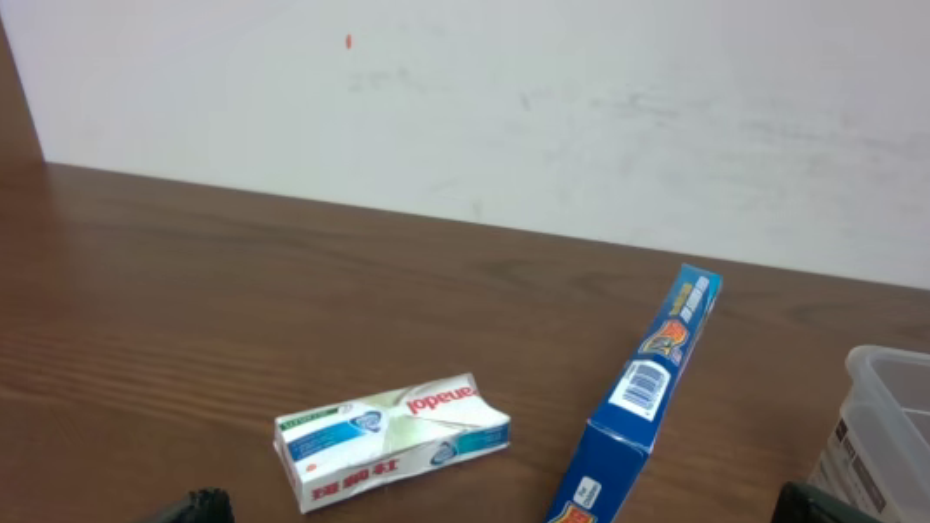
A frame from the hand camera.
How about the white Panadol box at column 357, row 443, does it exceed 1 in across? yes
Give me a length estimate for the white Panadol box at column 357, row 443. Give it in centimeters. Maybe 11.0 cm.
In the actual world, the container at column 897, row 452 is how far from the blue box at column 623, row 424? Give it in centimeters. It's about 12.4 cm.
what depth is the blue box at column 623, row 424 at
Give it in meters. It's 0.213 m away.
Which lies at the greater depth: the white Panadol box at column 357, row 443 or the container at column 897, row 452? The farther one is the white Panadol box.
